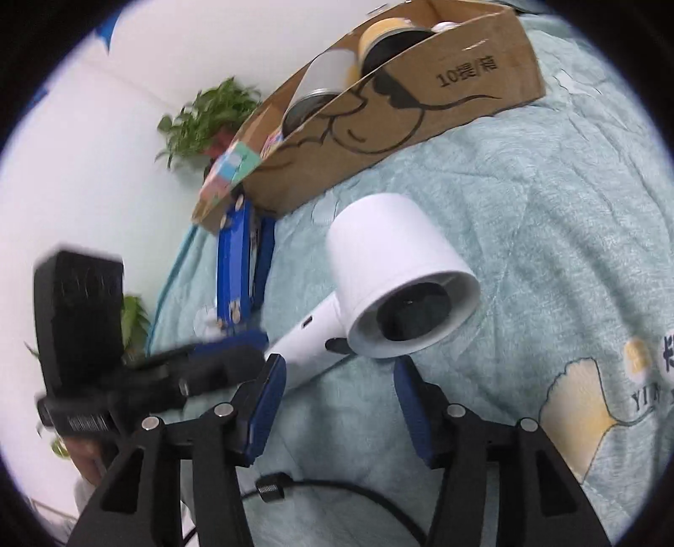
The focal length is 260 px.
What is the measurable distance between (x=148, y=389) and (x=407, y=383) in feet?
0.388

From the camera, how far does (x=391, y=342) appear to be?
0.107 m

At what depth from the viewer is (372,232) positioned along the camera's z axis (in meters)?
0.096

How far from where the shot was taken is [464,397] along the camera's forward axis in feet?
0.286

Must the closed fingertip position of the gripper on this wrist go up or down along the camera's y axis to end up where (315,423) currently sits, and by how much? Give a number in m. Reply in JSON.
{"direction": "down", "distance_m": 0.039}

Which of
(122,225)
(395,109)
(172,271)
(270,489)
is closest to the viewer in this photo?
(270,489)

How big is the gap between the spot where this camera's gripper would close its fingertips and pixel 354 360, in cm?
0.8

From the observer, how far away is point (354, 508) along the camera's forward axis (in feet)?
0.306

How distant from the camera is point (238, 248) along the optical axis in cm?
22.5

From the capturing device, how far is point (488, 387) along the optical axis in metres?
0.082

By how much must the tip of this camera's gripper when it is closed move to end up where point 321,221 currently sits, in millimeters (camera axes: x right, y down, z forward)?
(-16, -95, 83)

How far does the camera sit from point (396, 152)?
0.175 m

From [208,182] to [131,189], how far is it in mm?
773

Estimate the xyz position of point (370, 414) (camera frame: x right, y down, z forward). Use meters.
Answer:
(0.015, 0.059, 0.113)

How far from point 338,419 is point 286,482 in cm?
5.6

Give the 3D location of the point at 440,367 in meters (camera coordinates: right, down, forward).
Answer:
(0.043, 0.032, 0.099)

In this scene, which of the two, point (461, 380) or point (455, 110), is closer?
point (461, 380)

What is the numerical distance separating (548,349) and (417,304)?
61mm

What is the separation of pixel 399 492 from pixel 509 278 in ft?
0.339

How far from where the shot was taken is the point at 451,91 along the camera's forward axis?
0.118 metres

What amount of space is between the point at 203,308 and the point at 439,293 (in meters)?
0.334

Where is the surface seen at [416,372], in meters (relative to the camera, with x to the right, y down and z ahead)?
(0.030, 0.032, 0.095)

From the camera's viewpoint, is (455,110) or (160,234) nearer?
(455,110)

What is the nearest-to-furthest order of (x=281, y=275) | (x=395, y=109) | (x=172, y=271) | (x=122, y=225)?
(x=395, y=109) → (x=281, y=275) → (x=172, y=271) → (x=122, y=225)

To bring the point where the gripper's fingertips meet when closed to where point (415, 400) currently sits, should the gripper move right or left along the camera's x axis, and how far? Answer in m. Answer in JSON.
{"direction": "right", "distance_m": 0.025}

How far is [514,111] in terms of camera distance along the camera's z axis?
113mm

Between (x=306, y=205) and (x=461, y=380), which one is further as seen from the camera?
(x=306, y=205)
